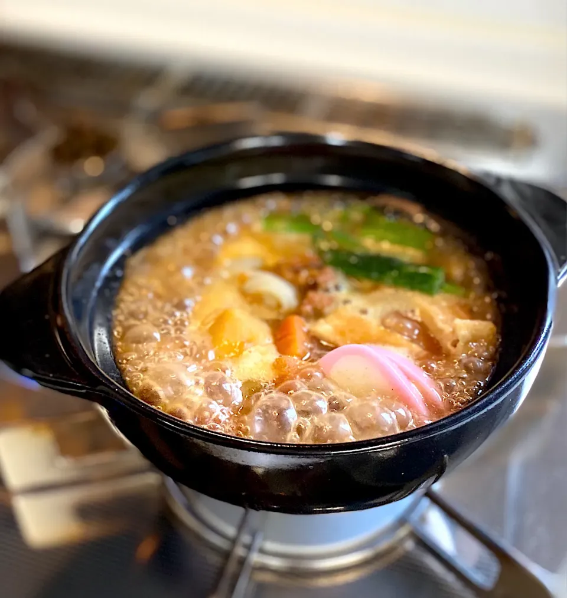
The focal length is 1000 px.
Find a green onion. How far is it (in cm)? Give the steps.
Pixel: (387, 270)
Opposite edges: (322, 255), (444, 283)
Size in pixels = sqrt((444 - 322)^2 + (283 - 255)^2) = 125 px
Actual size ≈ 5.4 cm
Depth = focal length * actual size / size in pixels = 1000 * 5.4 / 125 = 43.2 cm
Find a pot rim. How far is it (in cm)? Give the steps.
Pixel: (296, 449)
Opposite edges: (62, 276), (544, 341)
Size in pixels = sqrt((544 - 62)^2 + (341 - 276)^2) = 486 px
Actual size ≈ 16.7 cm
Depth = focal length * actual size / size in pixels = 1000 * 16.7 / 486 = 34.4 cm
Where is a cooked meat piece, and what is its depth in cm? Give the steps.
Pixel: (317, 304)
Opposite edges: (299, 310), (336, 297)
Size in pixels = sqrt((336 - 299)^2 + (310 - 297)^2) = 39 px
Actual size ≈ 1.6 cm
Depth = focal length * actual size / size in pixels = 1000 * 1.6 / 39 = 41.0 cm
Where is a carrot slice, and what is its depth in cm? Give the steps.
Pixel: (292, 337)
Opposite edges: (291, 315), (294, 356)
Size in pixels = sqrt((294 - 291)^2 + (356 - 315)^2) = 41 px
Actual size ≈ 1.6 cm
Depth = focal length * actual size / size in pixels = 1000 * 1.6 / 41 = 39.0 cm
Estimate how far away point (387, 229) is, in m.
0.448
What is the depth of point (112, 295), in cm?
40.9
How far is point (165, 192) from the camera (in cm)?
43.5
